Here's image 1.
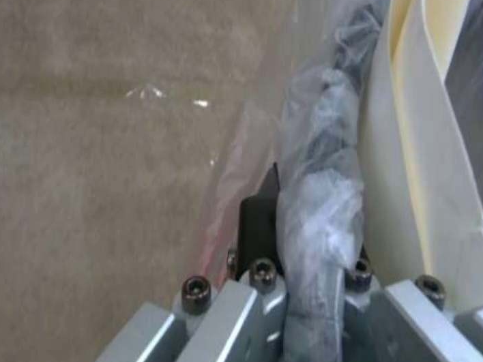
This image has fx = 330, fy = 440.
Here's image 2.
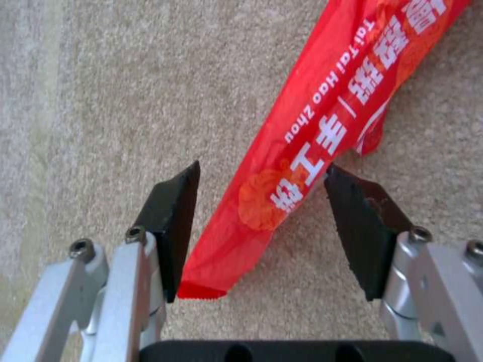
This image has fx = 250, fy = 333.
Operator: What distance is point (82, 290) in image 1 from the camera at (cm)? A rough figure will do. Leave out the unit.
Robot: 47
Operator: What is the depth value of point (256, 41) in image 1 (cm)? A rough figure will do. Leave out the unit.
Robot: 91
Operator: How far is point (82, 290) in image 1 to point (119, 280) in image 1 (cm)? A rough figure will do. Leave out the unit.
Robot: 5
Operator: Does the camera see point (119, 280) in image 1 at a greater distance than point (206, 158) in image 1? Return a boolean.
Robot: False
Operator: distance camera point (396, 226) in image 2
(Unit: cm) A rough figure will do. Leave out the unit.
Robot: 8
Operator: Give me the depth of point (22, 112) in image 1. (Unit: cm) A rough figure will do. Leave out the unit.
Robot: 58
